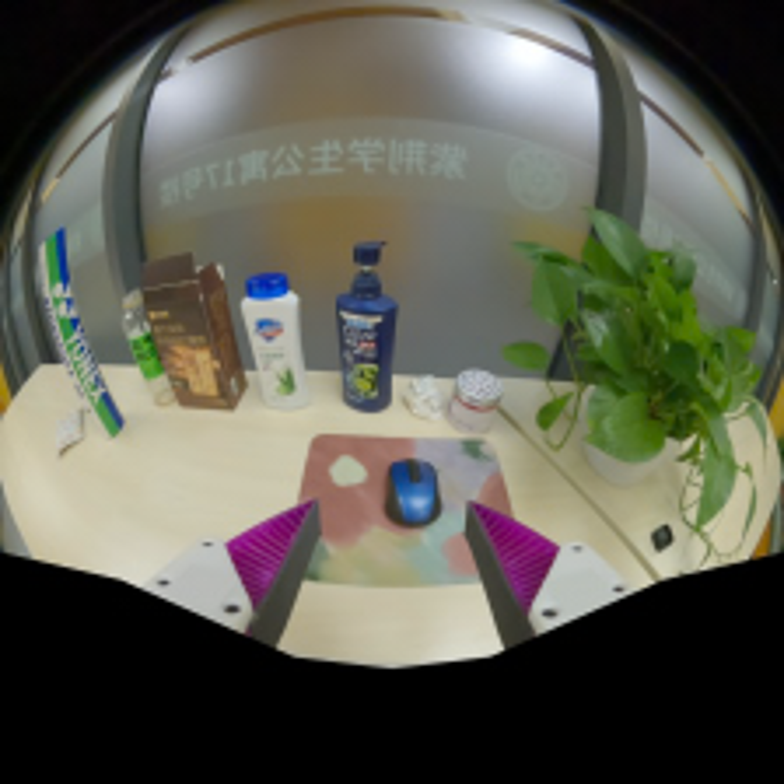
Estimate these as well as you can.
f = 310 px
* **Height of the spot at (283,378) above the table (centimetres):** 6.3
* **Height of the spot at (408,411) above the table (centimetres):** 0.0
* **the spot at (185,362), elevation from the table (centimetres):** 9.5
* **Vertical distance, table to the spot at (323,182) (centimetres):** 31.7
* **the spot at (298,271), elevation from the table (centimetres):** 15.2
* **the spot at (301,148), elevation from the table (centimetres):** 38.5
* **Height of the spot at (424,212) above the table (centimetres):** 26.6
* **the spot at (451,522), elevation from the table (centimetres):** 0.0
